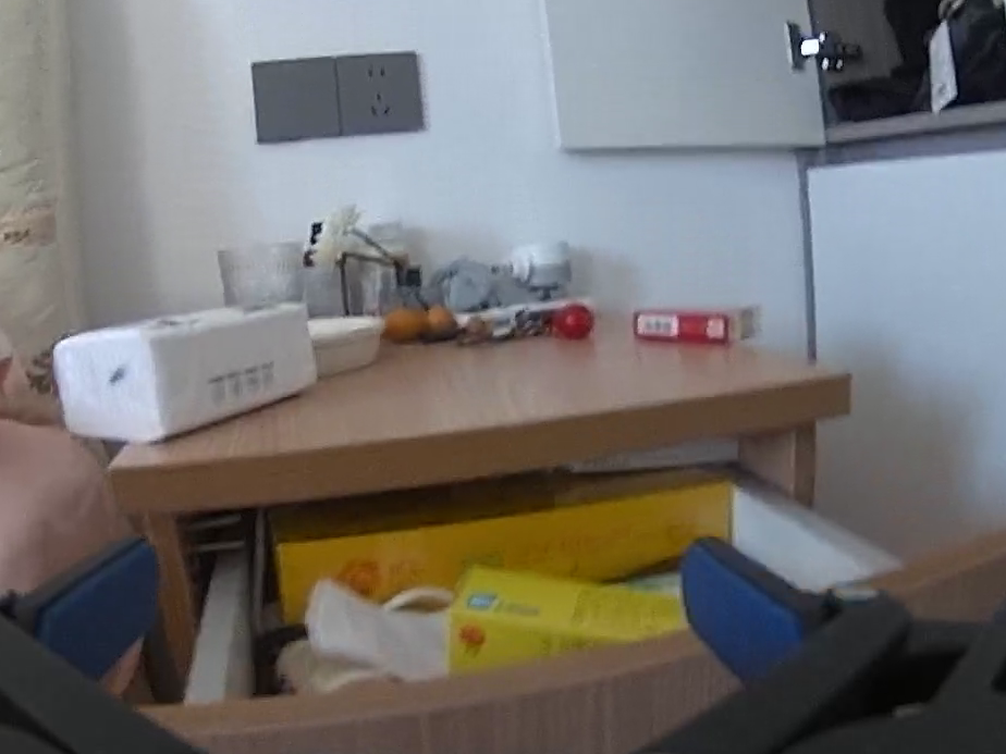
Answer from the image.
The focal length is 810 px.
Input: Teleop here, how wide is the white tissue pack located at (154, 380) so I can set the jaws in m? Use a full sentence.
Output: In reality, the white tissue pack located at (154, 380) is 0.060 m wide.
